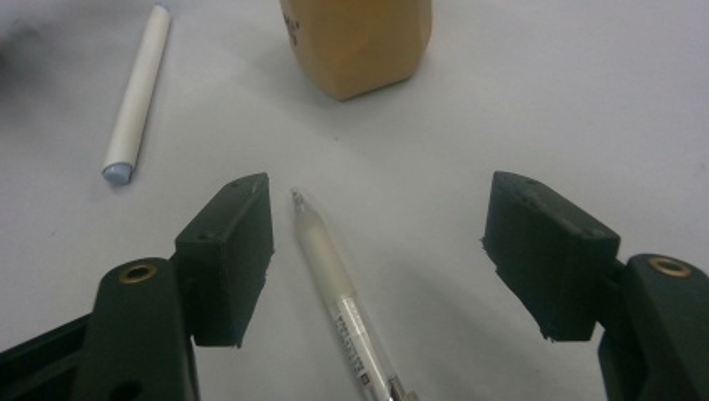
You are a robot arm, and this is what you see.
Operator: Which is further off, the surface at (x=27, y=119) or the surface at (x=607, y=288)? Tell me briefly.
Robot: Farther: the surface at (x=27, y=119)
Operator: How far is the surface at (x=422, y=55) from where the picture was taken? Answer in a sentence.
Robot: The surface at (x=422, y=55) sits about 18.4 centimeters away.
Operator: Need the closer of the surface at (x=79, y=298) and the surface at (x=673, y=333) to the camera. Tell me briefly.
Robot: Going with the surface at (x=673, y=333).
Operator: dist the surface at (x=303, y=218) to the surface at (x=59, y=239)? Tell me briefly.
Robot: Looks like 11.0 centimeters.
Operator: Distance from the surface at (x=607, y=288) to the surface at (x=79, y=298)? Tell me briefly.
Robot: Straight line: 17.7 centimeters.
Operator: i need the depth for the surface at (x=303, y=218)
Tell me briefly.
Robot: About 15.4 centimeters from the camera.
